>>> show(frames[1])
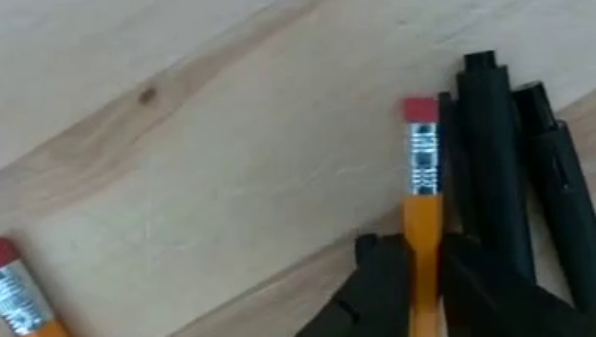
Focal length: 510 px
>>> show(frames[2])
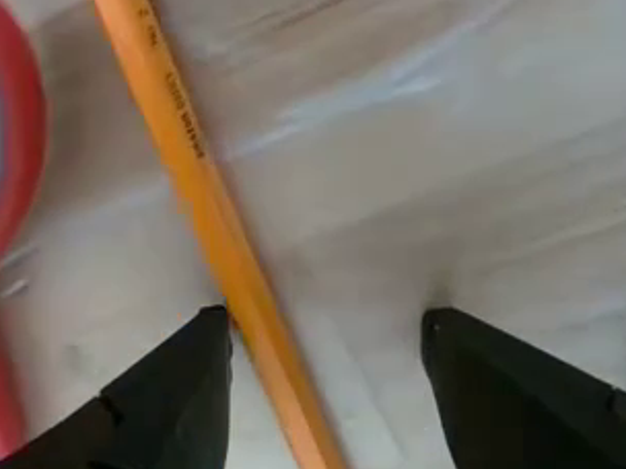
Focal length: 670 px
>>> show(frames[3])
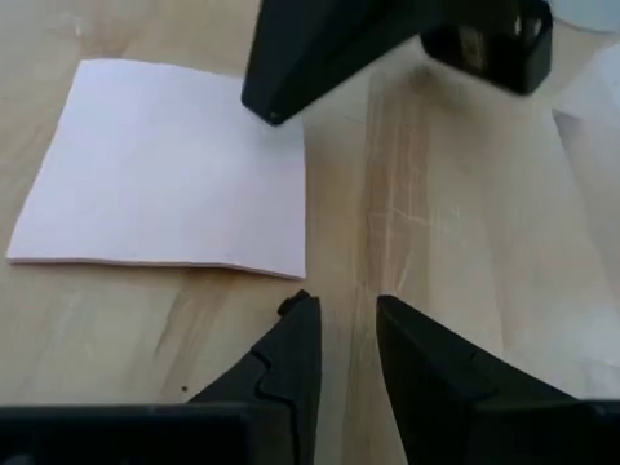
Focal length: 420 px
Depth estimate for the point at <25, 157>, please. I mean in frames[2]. roughly 8.8 cm
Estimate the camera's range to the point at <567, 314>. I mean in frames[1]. roughly 6.4 cm
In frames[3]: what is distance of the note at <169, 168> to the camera roughly 12.1 cm
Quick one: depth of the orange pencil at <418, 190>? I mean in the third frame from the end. roughly 9.1 cm
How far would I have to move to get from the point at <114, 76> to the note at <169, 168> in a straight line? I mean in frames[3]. roughly 4.3 cm
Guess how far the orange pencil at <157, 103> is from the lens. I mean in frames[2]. roughly 8.7 cm
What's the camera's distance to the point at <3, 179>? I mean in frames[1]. roughly 10.1 cm
